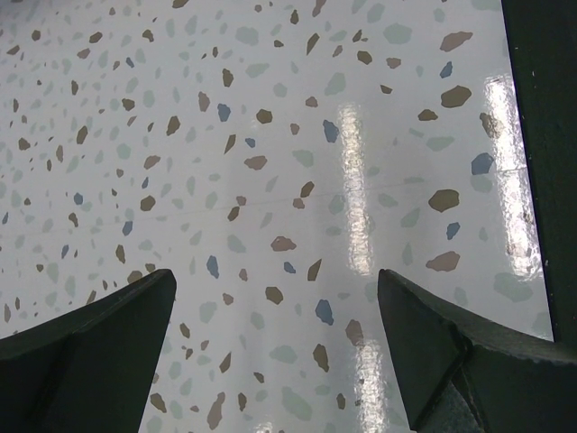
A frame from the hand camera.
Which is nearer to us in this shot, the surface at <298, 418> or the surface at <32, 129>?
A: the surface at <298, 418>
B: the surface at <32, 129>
A: the surface at <298, 418>
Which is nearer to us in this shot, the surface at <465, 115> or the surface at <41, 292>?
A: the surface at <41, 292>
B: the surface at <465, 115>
B: the surface at <465, 115>
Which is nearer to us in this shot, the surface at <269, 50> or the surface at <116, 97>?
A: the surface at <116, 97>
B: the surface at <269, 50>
B: the surface at <269, 50>
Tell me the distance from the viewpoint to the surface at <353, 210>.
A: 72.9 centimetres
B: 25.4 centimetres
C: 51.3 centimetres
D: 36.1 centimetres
B: 25.4 centimetres
